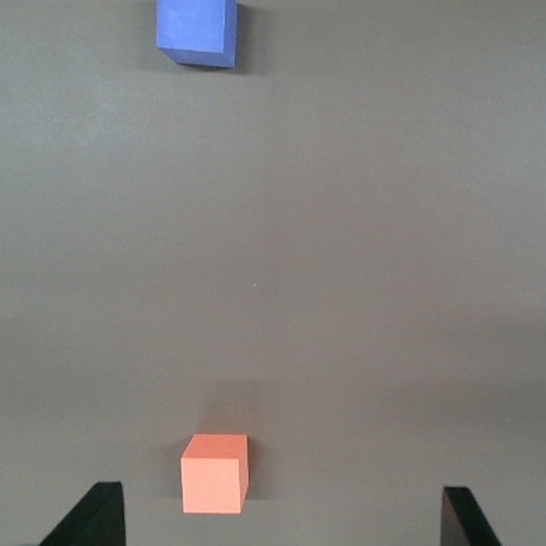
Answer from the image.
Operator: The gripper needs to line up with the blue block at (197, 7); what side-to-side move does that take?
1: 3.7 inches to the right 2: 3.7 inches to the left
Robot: 2
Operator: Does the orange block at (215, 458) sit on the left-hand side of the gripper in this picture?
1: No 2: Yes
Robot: 2
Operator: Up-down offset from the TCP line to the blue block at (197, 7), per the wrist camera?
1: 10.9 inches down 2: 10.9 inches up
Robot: 2
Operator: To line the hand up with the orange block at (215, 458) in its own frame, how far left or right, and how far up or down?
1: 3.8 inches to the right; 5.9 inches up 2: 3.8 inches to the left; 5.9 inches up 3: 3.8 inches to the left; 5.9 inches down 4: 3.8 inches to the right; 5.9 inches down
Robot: 3
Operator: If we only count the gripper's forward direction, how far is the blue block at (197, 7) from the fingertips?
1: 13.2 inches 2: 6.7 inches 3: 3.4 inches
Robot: 1
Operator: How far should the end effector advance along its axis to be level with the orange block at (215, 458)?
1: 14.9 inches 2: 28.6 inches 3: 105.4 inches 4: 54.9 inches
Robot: 1
